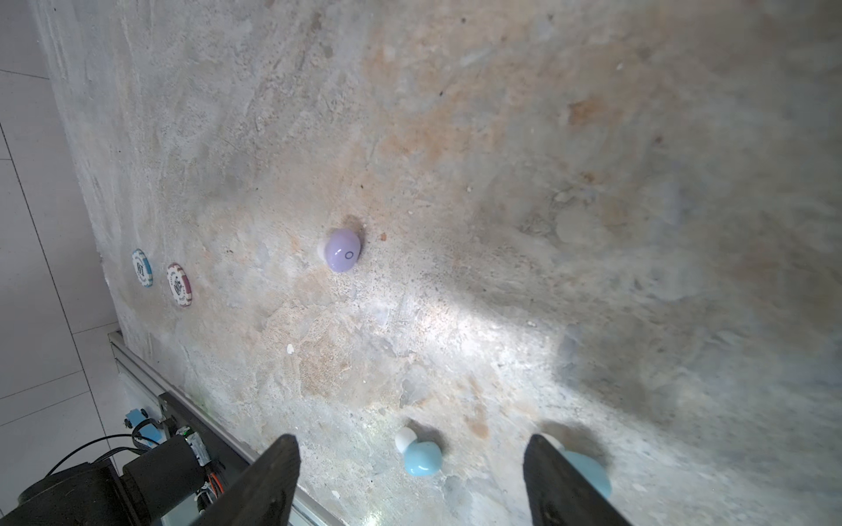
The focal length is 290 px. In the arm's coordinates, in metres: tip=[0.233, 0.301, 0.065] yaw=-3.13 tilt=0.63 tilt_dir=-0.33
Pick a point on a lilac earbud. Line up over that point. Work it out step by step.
Lilac earbud: pixel (343, 255)
Going straight down, the gripper lands at: (466, 373)
Gap right in the picture ≈ -0.059 m
Gap up in the picture ≈ 0.048 m
Picture right, in the arm's axes = (cos(yaw), sin(yaw)) = (cos(-3.13), sin(-3.13)) = (-1.000, -0.012)
Picture up, in the arm's axes = (-sin(yaw), cos(yaw)) = (0.012, -1.000)
Move = gap right × picture right + gap up × picture up = -0.059 × (-1.000, -0.012) + 0.048 × (0.012, -1.000) = (0.060, -0.047) m
Goal = tip + move = (0.233, 0.301) + (0.060, -0.047) = (0.293, 0.254) m
Length of the move = √(0.060² + (-0.047)²) = 0.076 m
Lined up before moving (within 0.02 m)? 0.076 ≥ 0.02, so no
